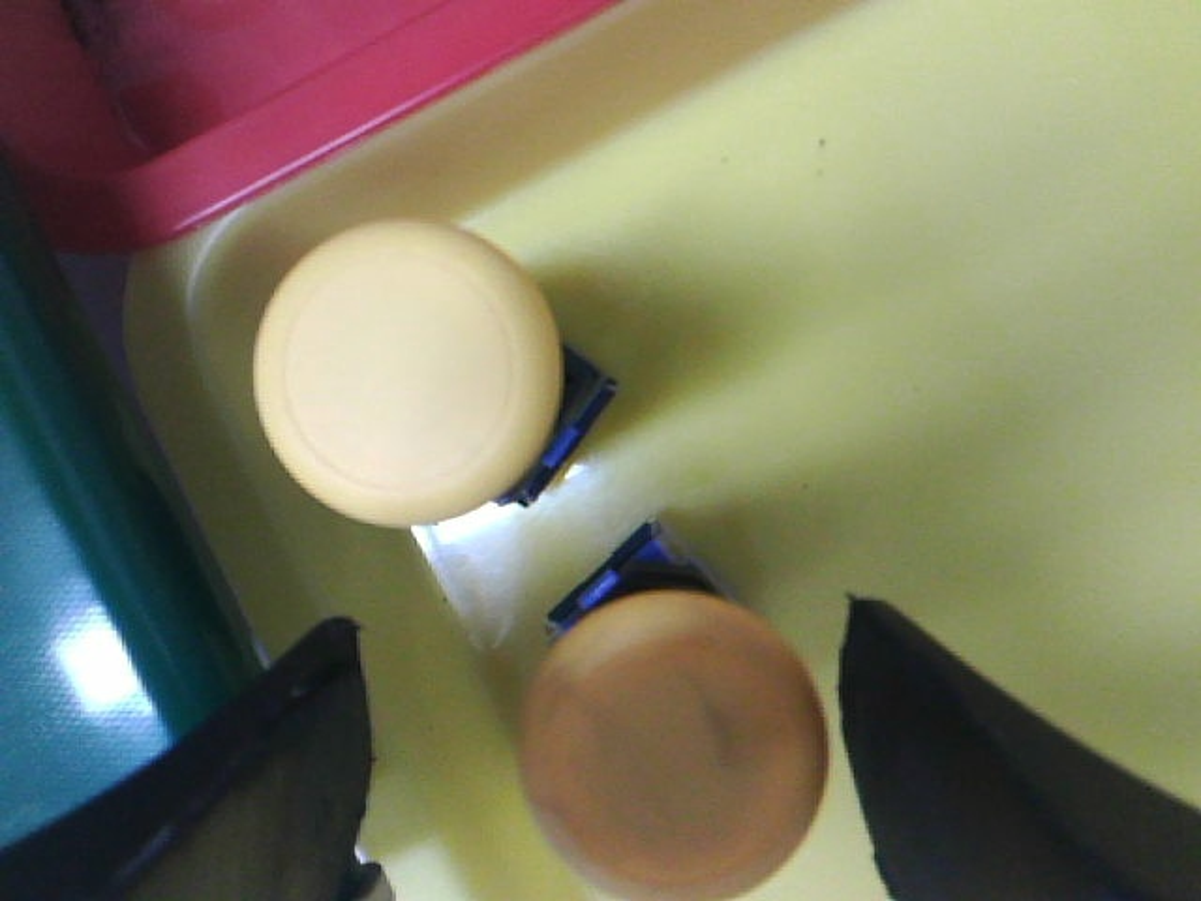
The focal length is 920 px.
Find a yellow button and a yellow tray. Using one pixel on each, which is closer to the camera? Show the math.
Yellow button: at (410, 355), depth ≈ 11.4 cm
Yellow tray: at (869, 244), depth ≈ 18.6 cm
Depths: 11.4 < 18.6
Closer to the camera: yellow button
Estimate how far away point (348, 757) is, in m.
0.104
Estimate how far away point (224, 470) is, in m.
0.162
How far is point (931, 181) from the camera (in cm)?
18.5
